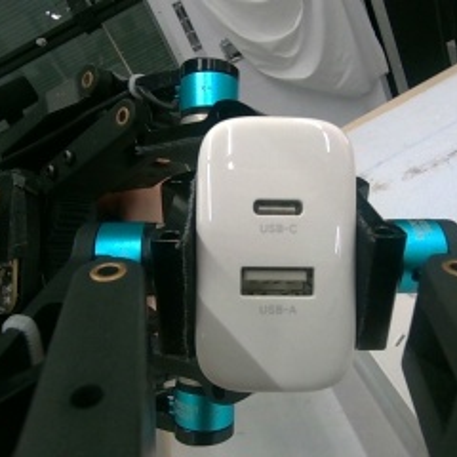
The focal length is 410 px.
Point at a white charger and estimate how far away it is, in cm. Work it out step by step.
Location: (275, 214)
Endpoints: (276, 119), (276, 391)
Span in the image = 391 - 119 = 272 px
Real span ≈ 6.0 cm
Distance = focal length · real span / span in the image = 410 · 6.0 / 272 = 9.0 cm
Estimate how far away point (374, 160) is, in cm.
45.8
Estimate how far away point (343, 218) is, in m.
0.091
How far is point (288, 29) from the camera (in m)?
1.663
